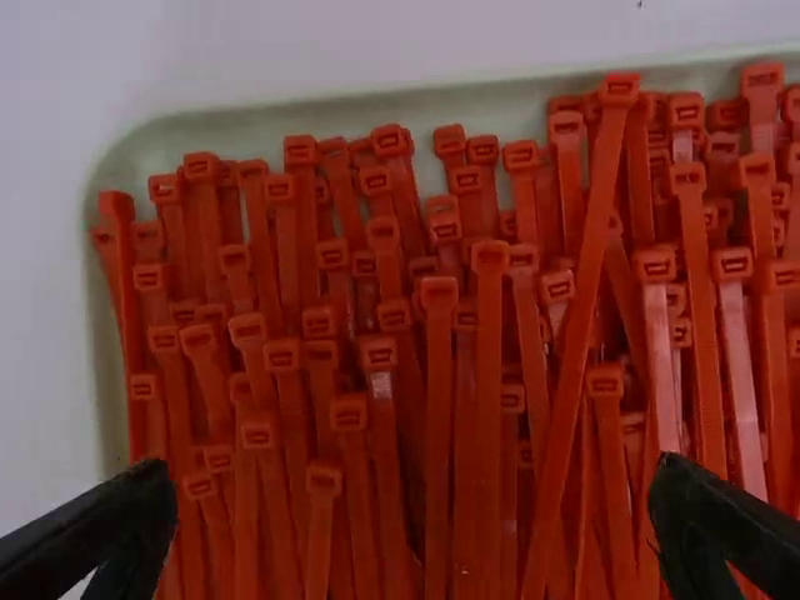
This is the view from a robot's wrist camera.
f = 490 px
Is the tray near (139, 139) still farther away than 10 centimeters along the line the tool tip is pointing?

No.

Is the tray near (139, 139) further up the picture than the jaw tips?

Yes.

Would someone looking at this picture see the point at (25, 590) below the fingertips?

Yes.

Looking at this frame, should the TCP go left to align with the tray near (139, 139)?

Yes.

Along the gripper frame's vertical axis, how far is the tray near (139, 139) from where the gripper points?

5.3 centimeters up.

